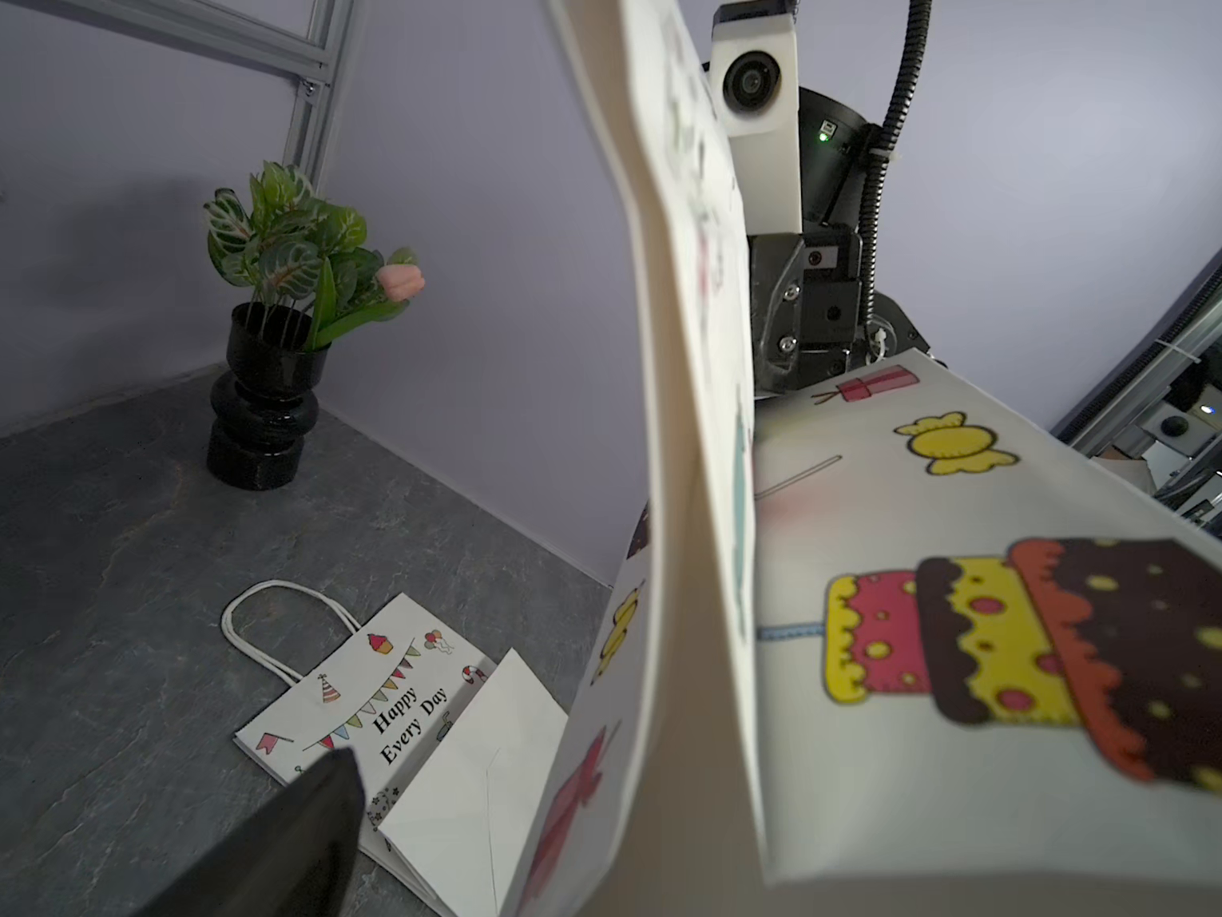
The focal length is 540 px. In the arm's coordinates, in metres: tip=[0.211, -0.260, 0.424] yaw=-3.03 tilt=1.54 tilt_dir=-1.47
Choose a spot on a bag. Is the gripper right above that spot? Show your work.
Bag: at (921, 745)
Where the gripper would land: below the image
Gap right in the image ≈ 0.020 m
Gap up in the image ≈ -0.015 m (as if seen from straight overhead; perspective puts the point's pixel above the landing spot)
Image right, in the arm's axes = (cos(yaw), sin(yaw)) = (cos(-3.03), sin(-3.03)) = (-0.994, -0.111)
Image up, in the arm's axes = (-sin(yaw), cos(yaw)) = (0.111, -0.994)
Move = gap right · image right + gap up · image up = 0.020 · (-0.994, -0.111) + (-0.015) · (0.111, -0.994) = (-0.022, 0.013) m
New position = tip + move = (0.211, -0.260) + (-0.022, 0.013) = (0.189, -0.247) m
Distance to move = √((-0.022)² + 0.013²) = 0.026 m
Lined up (within 0.02 m)? 0.026 ≥ 0.02, so no
